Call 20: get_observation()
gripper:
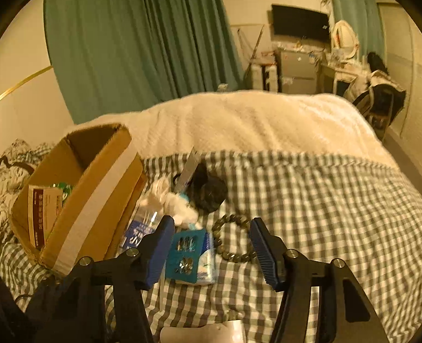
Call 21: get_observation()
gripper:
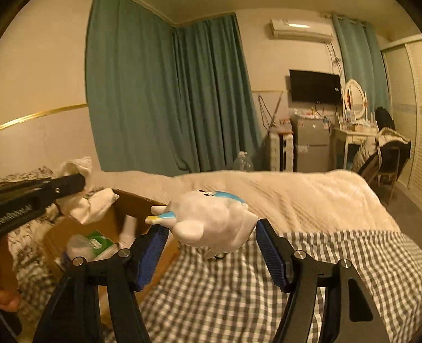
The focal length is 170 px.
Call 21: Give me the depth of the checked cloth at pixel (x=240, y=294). Looks like 25.5 cm.
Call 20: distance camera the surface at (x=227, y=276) Estimated at 19.0 cm.
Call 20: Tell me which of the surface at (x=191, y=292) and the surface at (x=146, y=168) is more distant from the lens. The surface at (x=146, y=168) is more distant.
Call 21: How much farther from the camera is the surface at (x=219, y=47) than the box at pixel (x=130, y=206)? 151.5 cm, approximately.
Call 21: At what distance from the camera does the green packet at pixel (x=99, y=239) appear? About 32.2 cm from the camera.
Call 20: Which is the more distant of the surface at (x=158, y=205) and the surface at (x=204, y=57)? Farther: the surface at (x=204, y=57)
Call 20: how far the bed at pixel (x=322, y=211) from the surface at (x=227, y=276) Around 17.1 cm.
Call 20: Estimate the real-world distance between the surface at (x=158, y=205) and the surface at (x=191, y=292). Somewhere around 14.0 cm.
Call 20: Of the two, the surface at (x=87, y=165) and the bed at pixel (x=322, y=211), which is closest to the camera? The bed at pixel (x=322, y=211) sits closer.
